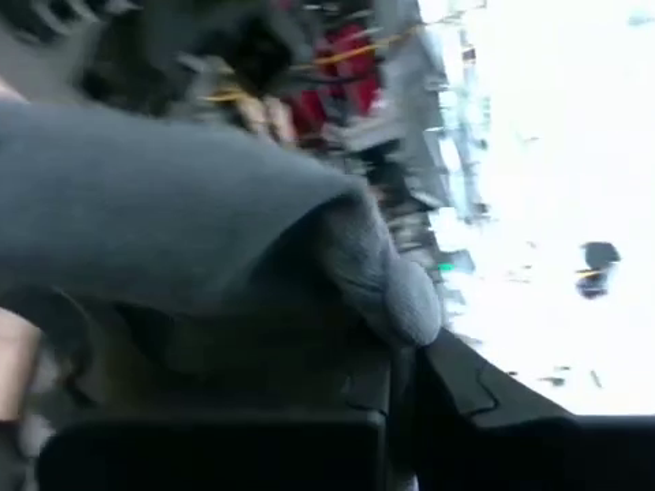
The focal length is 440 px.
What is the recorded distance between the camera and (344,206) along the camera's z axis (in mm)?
80

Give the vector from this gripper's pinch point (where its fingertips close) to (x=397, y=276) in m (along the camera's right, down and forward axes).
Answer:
(-0.002, -0.014, -0.027)

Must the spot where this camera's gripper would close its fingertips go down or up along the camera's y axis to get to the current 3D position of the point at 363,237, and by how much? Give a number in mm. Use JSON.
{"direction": "up", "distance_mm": 21}

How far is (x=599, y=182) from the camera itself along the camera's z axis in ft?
9.72

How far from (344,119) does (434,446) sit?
402.3cm

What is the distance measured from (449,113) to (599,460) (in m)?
4.09

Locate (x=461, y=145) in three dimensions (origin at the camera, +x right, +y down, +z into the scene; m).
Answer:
(1.184, -0.882, 3.831)

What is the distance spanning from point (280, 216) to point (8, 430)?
1.996ft

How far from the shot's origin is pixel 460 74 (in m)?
3.75

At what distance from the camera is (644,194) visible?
275.8 cm

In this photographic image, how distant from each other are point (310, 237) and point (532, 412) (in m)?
0.05

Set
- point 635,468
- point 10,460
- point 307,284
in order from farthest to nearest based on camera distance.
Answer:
point 10,460
point 307,284
point 635,468

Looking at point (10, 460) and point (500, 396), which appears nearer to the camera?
point (500, 396)

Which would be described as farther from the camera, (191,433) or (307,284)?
(307,284)

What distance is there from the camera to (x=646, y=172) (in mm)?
2751

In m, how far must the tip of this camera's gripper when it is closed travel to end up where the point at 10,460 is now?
0.60

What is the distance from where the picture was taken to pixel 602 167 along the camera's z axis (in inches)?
116.24

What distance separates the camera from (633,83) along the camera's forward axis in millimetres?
2766

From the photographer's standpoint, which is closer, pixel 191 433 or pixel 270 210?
pixel 191 433

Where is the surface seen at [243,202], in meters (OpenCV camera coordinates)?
(-0.015, -0.008, 0.080)

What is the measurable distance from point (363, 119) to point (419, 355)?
4.01 m

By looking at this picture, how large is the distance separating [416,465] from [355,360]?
0.03 metres

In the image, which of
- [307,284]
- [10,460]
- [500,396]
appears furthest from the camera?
[10,460]

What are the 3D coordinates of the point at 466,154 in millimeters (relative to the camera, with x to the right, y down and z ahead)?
(1221, -798, 3832)

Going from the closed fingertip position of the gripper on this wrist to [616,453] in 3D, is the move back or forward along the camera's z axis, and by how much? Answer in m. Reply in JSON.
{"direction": "back", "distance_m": 0.075}

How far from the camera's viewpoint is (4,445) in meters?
0.51

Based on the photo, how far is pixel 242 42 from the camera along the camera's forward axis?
31.5 centimetres
